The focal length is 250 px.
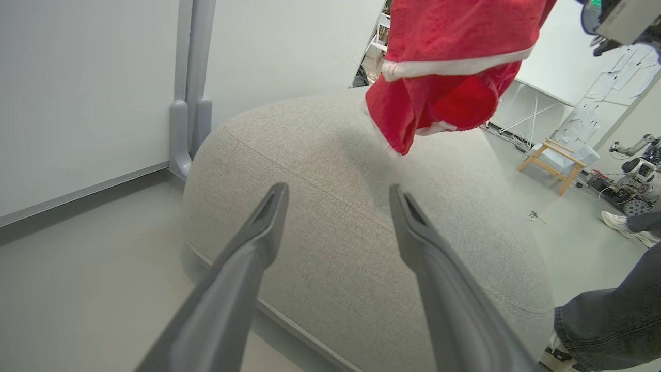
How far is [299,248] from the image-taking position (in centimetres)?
31.4

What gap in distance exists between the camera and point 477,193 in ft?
1.32

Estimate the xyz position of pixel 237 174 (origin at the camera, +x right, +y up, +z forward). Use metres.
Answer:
(-0.124, 0.004, 0.335)

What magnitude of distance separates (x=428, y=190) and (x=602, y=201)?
374.7 centimetres

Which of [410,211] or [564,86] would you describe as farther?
[564,86]

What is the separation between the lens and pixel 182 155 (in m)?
0.62

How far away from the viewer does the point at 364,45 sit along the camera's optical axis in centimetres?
131.0

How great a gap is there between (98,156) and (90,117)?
8.3 centimetres

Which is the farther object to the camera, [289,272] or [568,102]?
[568,102]

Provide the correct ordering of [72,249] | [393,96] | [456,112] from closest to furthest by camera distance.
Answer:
1. [456,112]
2. [393,96]
3. [72,249]

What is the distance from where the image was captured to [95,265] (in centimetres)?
43.7

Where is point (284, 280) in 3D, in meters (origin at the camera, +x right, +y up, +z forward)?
(-0.063, -0.141, 0.342)

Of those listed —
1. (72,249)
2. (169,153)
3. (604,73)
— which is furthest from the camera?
(604,73)

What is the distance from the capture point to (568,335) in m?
0.51

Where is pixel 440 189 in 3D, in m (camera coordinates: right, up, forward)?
(0.159, -0.017, 0.366)

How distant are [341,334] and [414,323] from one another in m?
0.10

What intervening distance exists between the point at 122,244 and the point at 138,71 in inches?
13.28

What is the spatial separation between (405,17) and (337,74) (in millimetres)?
1034

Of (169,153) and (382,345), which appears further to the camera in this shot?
(169,153)

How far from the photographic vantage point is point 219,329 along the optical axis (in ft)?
0.18

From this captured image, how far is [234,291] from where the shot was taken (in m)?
0.07

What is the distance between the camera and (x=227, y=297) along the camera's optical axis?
0.06 meters

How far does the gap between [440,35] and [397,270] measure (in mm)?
241
